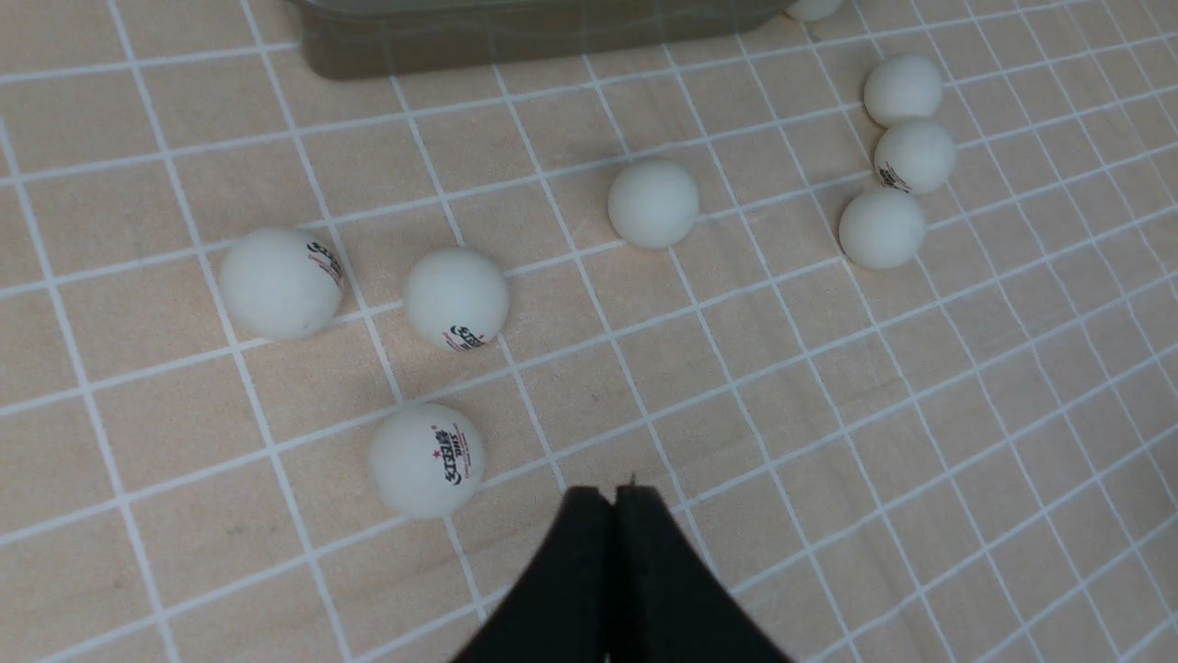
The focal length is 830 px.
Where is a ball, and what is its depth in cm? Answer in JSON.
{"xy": [280, 279], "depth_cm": 28.0}
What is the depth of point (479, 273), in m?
0.309
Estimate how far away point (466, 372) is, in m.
0.335
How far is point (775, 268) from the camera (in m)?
0.415
